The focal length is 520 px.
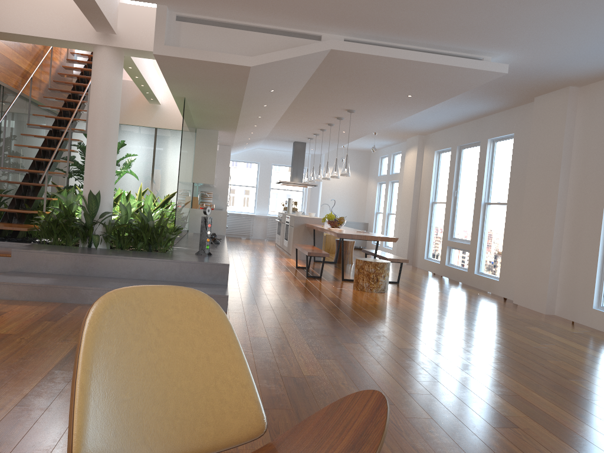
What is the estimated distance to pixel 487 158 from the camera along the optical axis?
26.9 ft

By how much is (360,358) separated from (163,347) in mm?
2318

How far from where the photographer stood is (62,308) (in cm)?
436

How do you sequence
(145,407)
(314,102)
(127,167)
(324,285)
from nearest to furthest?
(145,407) < (324,285) < (314,102) < (127,167)

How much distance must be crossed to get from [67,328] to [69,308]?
682 millimetres

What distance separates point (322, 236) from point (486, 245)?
10.6ft

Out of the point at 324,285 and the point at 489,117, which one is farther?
the point at 489,117

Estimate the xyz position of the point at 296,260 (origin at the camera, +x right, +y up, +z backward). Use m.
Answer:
(-0.08, -0.56, -8.68)

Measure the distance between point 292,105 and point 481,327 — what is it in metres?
4.38

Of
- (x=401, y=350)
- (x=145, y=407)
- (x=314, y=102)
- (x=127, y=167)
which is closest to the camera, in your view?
(x=145, y=407)

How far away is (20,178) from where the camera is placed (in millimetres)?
7861

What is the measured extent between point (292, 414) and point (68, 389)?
1148mm

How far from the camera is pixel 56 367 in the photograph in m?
2.95

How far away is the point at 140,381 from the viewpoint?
148 cm

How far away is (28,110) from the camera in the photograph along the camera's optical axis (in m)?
7.45

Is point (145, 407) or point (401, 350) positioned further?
point (401, 350)

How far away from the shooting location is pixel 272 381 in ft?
9.96

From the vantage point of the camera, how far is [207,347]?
1.62 m

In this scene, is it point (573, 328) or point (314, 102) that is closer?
point (573, 328)

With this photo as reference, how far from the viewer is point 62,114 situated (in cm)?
786

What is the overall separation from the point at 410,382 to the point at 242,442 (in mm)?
1934

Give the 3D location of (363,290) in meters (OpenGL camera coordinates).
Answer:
(0.79, -0.83, -6.77)

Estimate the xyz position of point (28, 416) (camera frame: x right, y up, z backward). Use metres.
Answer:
(-1.20, -0.84, -2.30)
